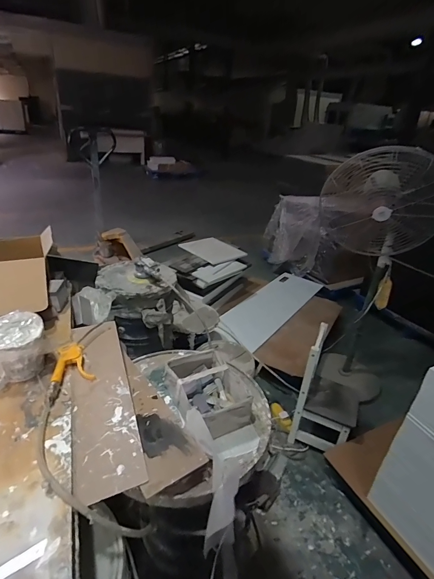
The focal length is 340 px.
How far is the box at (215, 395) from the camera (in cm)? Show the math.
Opposite edges: (194, 351), (228, 433)
Physical size ≈ 19.9 cm
Size in pixels = √((228 - 194)² + (433 - 351)²) = 89 px
Depth = focal length × physical size / size in pixels = 340 × 19.9 / 89 = 76.0 cm
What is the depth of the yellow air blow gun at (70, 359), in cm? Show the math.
Opposite edges: (50, 378), (96, 378)
Physical size ≈ 10.5 cm
Size in pixels = 96 - 50 = 46 px
Depth = focal length × physical size / size in pixels = 340 × 10.5 / 46 = 77.6 cm
